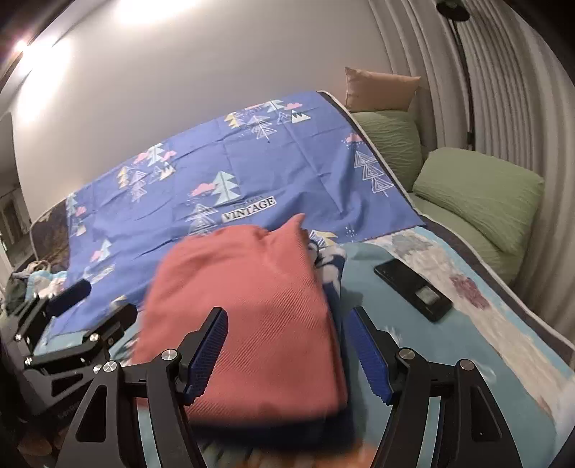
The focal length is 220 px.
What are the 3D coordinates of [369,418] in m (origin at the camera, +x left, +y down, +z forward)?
(-0.076, 0.155, 0.155)

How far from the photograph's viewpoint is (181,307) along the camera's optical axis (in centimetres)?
17.8

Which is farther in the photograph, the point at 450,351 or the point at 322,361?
the point at 450,351

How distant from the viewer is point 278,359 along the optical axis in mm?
141

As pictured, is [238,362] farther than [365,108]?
No

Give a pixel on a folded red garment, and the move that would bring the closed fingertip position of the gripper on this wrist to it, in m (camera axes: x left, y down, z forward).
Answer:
(248, 317), offset (0.033, 0.013, 0.036)

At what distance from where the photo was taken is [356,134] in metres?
0.756

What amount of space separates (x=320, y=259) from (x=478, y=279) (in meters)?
0.378

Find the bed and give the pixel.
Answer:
(449, 360)

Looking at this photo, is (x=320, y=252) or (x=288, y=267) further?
(x=320, y=252)

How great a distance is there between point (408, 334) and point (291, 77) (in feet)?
3.708

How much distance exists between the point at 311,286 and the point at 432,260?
35.3 centimetres

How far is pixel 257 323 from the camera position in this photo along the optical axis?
0.161 metres

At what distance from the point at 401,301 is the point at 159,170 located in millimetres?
956

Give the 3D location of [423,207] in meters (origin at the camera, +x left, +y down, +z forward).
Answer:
(-0.501, -0.167, 0.707)

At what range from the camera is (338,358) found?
14.9cm

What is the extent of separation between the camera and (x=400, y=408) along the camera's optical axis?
1.91 inches

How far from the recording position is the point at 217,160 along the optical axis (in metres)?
0.753

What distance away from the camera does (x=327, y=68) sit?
829 millimetres
